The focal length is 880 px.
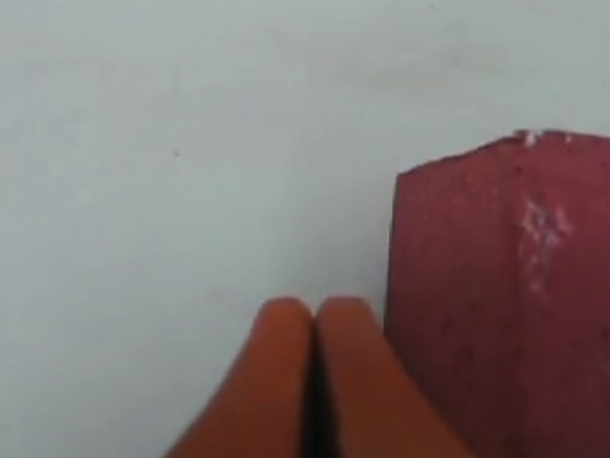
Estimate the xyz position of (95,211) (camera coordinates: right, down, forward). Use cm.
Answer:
(-3.7, -0.3, 15.6)

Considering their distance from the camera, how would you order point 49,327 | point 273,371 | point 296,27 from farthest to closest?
point 296,27 > point 49,327 > point 273,371

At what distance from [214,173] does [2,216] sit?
3.8 cm

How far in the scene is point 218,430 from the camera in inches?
3.38

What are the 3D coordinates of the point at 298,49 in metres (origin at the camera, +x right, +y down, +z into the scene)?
(-0.001, -0.036, 0.172)

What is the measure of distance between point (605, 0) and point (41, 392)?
5.74 inches

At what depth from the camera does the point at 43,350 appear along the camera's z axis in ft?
0.493

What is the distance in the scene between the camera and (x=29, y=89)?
154 mm

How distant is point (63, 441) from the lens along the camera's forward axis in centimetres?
15.0

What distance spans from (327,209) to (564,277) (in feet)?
0.233

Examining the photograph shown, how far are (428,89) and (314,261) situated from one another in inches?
1.74

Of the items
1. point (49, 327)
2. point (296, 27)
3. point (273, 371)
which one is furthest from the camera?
point (296, 27)

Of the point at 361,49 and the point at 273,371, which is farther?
the point at 361,49

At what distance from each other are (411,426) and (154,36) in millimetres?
102

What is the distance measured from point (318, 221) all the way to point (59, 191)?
48mm

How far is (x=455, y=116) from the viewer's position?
0.596ft

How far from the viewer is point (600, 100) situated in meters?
0.194

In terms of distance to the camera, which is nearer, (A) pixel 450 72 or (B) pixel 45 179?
(B) pixel 45 179

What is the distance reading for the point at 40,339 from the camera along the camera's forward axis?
15.0cm

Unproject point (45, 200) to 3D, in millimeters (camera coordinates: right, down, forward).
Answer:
(-45, -5, 153)

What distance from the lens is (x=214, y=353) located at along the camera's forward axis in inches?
6.28

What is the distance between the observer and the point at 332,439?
0.090m

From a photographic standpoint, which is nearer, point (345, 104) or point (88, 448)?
point (88, 448)
